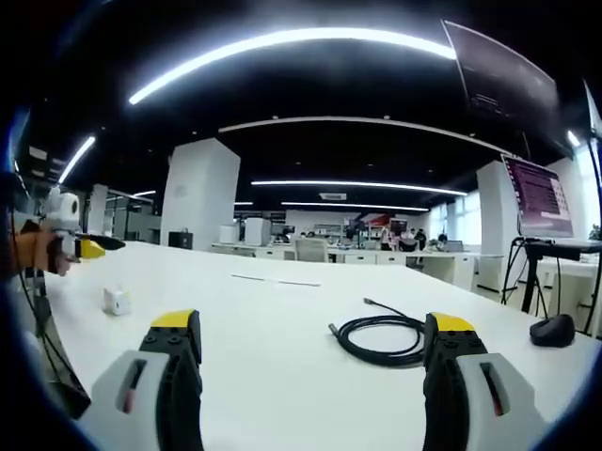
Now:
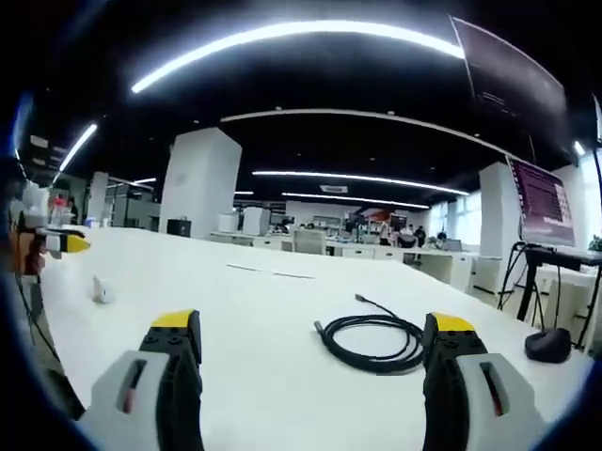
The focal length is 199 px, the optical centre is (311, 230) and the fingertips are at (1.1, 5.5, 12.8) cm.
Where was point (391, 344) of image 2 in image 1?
[404, 341]
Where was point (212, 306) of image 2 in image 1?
[217, 314]
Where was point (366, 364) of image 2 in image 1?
[381, 359]
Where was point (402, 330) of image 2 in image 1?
[413, 328]
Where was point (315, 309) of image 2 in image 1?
[326, 314]
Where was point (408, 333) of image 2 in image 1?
[418, 330]
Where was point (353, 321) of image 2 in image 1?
[366, 322]
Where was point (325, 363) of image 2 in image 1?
[339, 361]
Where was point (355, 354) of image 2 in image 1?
[370, 351]
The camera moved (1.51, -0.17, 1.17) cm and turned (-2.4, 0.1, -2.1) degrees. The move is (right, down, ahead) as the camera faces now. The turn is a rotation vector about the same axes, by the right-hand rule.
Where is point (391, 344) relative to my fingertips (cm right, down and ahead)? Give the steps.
Same point in image 1: (404, 341)
Lens distortion: too large to triangulate
Estimated depth ≈ 21.1 cm
Right of the camera ≈ 10.4 cm
Down from the camera ≈ 14.8 cm
From the fingertips = (right, down, depth) - fingertips = (10.4, 14.8, 21.1) - (1.1, 5.5, 12.8) = (9.3, 9.3, 8.3) cm
Between the fingers? no
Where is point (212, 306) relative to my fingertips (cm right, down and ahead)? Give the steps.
Same point in image 1: (217, 314)
Lens distortion: too large to triangulate
Estimated depth ≈ 27.7 cm
Right of the camera ≈ -16.1 cm
Down from the camera ≈ 12.5 cm
From the fingertips = (right, down, depth) - fingertips = (-16.1, 12.5, 27.7) - (1.1, 5.5, 12.8) = (-17.2, 7.0, 14.9) cm
Between the fingers? no
